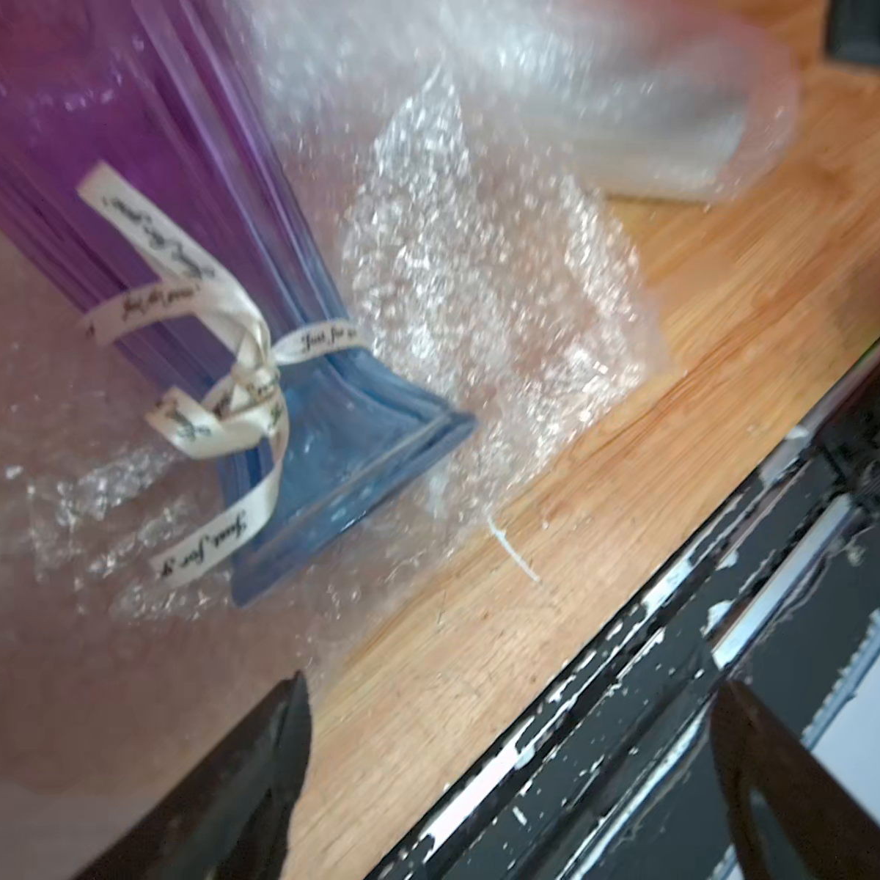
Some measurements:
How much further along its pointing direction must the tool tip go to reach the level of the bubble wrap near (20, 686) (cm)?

Around 5.6 cm to go.

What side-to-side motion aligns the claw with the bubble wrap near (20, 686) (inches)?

Around 7.0 in left.

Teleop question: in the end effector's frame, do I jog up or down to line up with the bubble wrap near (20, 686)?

Move the gripper down.

